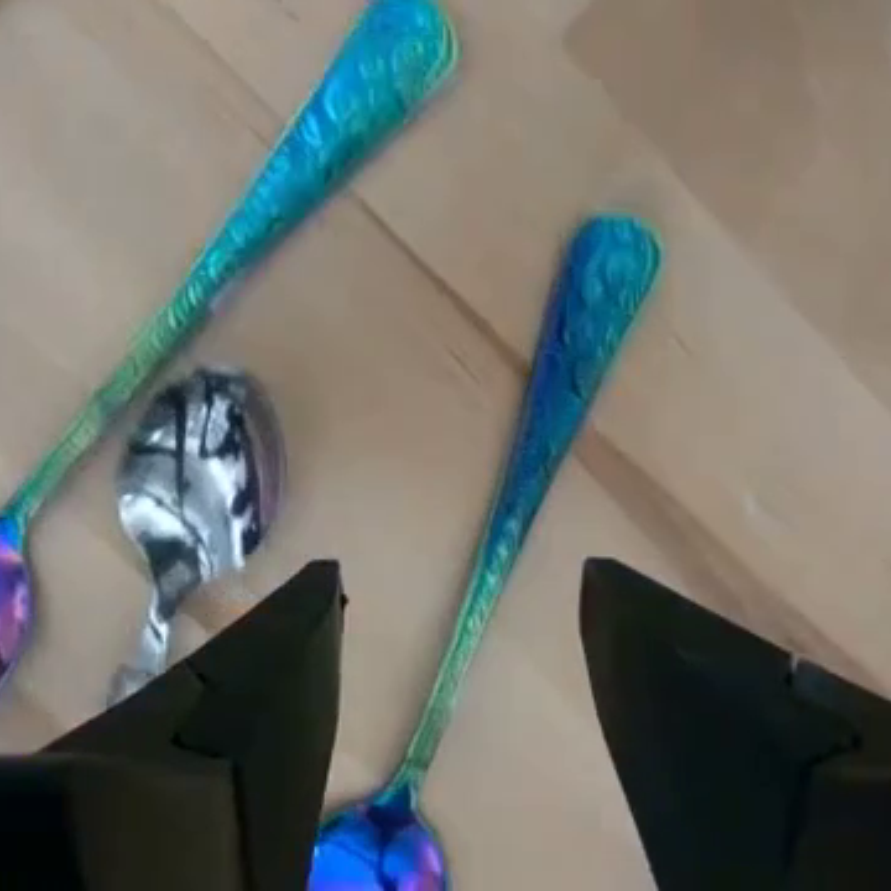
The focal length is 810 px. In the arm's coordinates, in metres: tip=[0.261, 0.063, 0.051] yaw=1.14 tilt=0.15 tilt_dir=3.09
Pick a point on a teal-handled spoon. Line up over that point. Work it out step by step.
Teal-handled spoon: pixel (540, 471)
Where the gripper would land: (466, 464)
Gap right in the picture ≈ 0.016 m
Gap up in the picture ≈ -0.001 m
Picture right, in the arm's axes = (cos(yaw), sin(yaw)) = (cos(1.14), sin(1.14)) = (0.418, 0.909)
Picture up, in the arm's axes = (-sin(yaw), cos(yaw)) = (-0.909, 0.418)
Move = gap right · picture right + gap up · picture up = 0.016 · (0.418, 0.909) + (-0.001) · (-0.909, 0.418) = (0.008, 0.014) m
Goal = tip + move = (0.261, 0.063) + (0.008, 0.014) = (0.269, 0.077) m
Length of the move = √(0.008² + 0.014²) = 0.016 m
Lined up to begin with (within 0.02 m)? 0.016 < 0.02, so yes
